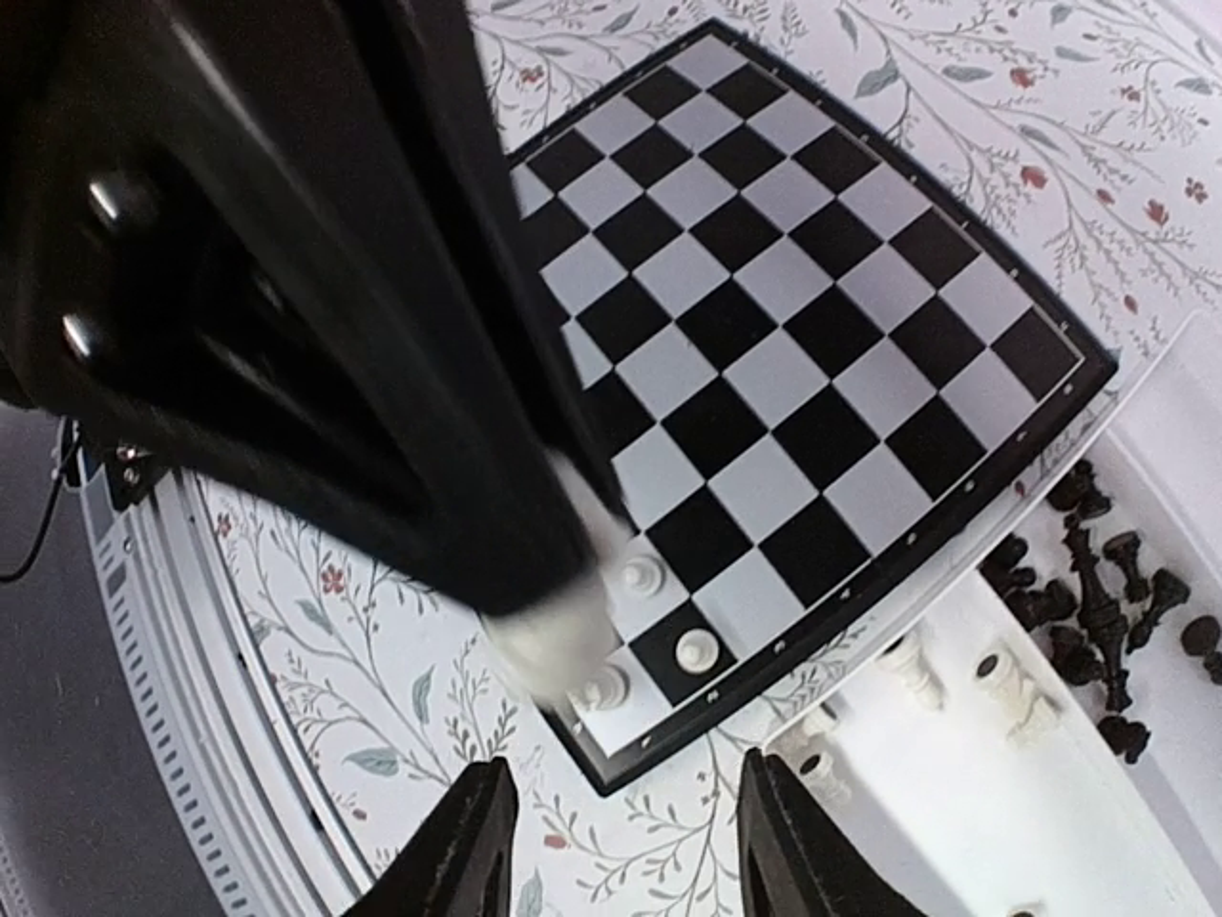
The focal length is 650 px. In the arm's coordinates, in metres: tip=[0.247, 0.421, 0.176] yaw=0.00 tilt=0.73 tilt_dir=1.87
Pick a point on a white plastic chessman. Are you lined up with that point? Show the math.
White plastic chessman: at (1033, 717)
Going straight down, the gripper lands at: (725, 686)
Gap right in the picture ~ 0.124 m
Gap up in the picture ~ -0.025 m
Picture right, in the arm's axes = (cos(yaw), sin(yaw)) = (cos(0.00), sin(0.00)) = (1.000, 0.000)
Picture up, in the arm's axes = (-sin(yaw), cos(yaw)) = (0.000, 1.000)
Move = gap right * picture right + gap up * picture up = 0.124 * (1.000, 0.000) + (-0.025) * (0.000, 1.000) = (0.124, -0.025) m
Goal = tip + move = (0.247, 0.421) + (0.124, -0.025) = (0.371, 0.396) m
Length of the move = sqrt(0.124**2 + (-0.025)**2) = 0.126 m
Lined up (within 0.02 m)? 0.126 >= 0.02, so no
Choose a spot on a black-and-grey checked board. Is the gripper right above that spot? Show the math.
Black-and-grey checked board: at (825, 367)
Going straight down, the gripper lands at: (725, 686)
Gap right in the picture ~ 0.048 m
Gap up in the picture ~ 0.122 m
Picture right, in the arm's axes = (cos(yaw), sin(yaw)) = (cos(0.00), sin(0.00)) = (1.000, 0.000)
Picture up, in the arm's axes = (-sin(yaw), cos(yaw)) = (0.000, 1.000)
Move = gap right * picture right + gap up * picture up = 0.048 * (1.000, 0.000) + 0.122 * (0.000, 1.000) = (0.048, 0.122) m
Goal = tip + move = (0.247, 0.421) + (0.048, 0.122) = (0.295, 0.543) m
Length of the move = sqrt(0.048**2 + 0.122**2) = 0.131 m
Lined up (within 0.02 m)? 0.131 >= 0.02, so no
